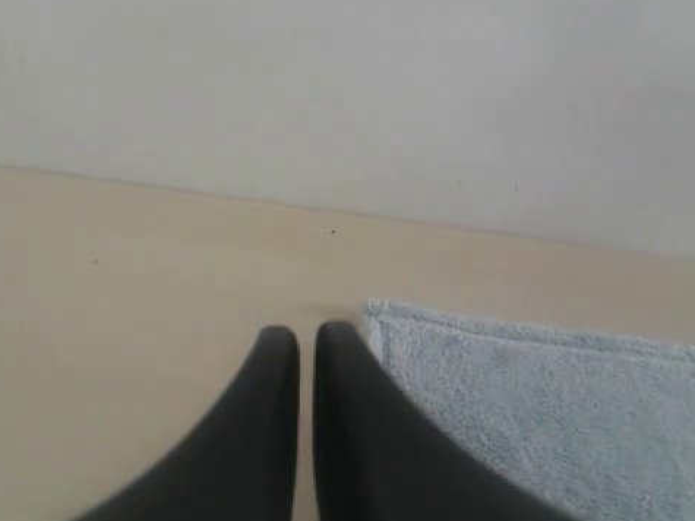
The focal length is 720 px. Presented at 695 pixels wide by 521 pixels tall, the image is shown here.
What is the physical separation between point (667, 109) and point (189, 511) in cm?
65.7

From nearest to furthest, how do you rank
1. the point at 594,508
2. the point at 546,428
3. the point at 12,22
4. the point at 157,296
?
the point at 594,508, the point at 546,428, the point at 157,296, the point at 12,22

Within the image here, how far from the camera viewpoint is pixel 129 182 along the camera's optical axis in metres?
0.68

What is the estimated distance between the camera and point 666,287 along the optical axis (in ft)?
2.12

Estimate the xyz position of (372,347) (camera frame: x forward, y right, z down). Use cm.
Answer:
(50.1, 1.7, 6.0)

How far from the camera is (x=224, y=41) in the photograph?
0.61m

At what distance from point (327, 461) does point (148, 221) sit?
551 mm

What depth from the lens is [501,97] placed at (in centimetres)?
63.0

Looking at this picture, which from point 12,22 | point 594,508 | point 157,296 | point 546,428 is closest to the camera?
point 594,508

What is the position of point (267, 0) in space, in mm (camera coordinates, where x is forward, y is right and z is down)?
(588, -67, -217)

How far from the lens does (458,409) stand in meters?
0.46

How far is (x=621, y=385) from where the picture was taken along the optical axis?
1.647ft

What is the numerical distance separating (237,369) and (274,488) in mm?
397

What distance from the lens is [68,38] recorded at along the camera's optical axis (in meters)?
0.61

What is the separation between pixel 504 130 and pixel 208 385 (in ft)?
1.18

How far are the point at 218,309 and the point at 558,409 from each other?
236mm

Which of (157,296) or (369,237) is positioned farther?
(369,237)

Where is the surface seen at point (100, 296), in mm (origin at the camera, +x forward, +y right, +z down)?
(509, -177, 26)

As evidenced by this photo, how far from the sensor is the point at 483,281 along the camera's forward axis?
0.61m

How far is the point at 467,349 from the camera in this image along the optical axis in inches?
20.29

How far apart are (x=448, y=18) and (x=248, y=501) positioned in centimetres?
58.2

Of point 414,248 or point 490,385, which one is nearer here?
point 490,385

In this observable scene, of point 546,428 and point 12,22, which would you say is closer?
point 546,428
